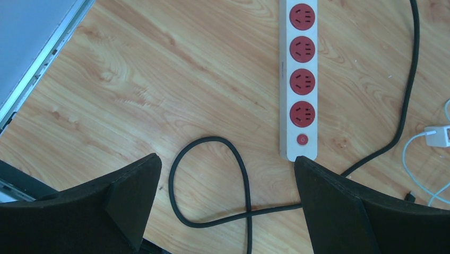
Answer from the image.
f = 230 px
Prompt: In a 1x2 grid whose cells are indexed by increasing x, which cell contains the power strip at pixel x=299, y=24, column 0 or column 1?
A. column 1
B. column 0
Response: A.

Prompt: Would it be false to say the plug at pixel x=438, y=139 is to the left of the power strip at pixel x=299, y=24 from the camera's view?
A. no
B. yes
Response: B.

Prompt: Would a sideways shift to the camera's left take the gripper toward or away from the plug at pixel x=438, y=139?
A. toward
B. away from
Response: B.

